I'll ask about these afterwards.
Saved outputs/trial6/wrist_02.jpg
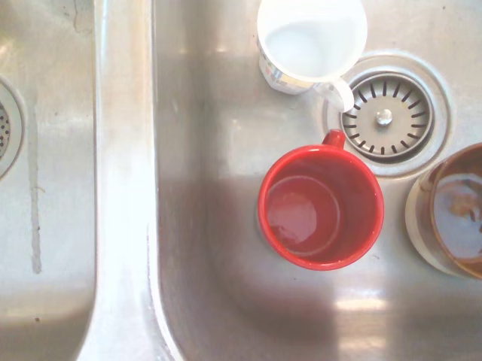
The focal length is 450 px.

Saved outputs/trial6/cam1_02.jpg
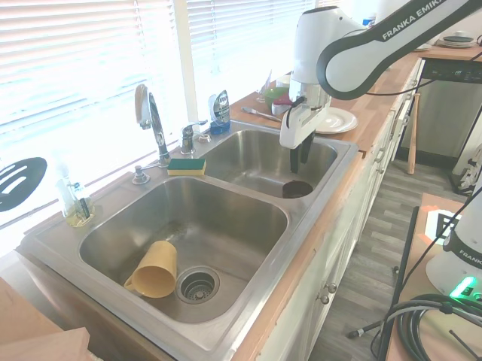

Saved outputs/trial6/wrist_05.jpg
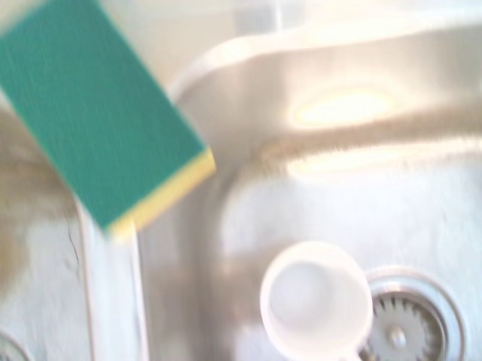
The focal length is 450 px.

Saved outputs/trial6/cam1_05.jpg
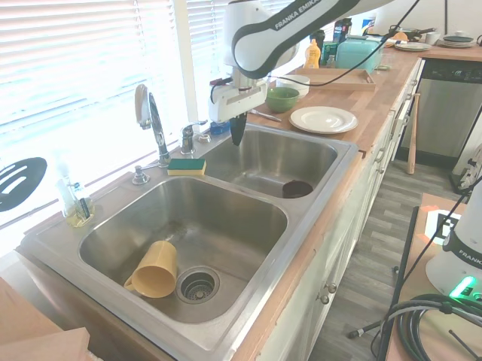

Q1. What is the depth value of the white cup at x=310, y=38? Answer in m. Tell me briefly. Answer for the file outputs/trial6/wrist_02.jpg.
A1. Looks like 0.411 m.

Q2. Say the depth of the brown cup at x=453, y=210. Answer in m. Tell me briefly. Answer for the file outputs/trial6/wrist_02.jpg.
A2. It's about 0.433 m away.

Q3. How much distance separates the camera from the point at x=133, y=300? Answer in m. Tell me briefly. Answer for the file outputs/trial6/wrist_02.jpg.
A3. Roughly 0.221 m from the viewpoint.

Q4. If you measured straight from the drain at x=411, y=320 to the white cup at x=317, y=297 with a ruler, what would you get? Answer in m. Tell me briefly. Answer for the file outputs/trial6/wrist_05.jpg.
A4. That's roughly 0.102 m.

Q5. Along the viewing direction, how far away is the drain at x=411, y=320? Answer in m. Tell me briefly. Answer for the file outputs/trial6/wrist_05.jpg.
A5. Its depth is about 0.430 m.

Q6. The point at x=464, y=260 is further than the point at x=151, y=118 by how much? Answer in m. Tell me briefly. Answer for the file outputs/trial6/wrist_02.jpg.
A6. By about 0.198 m.

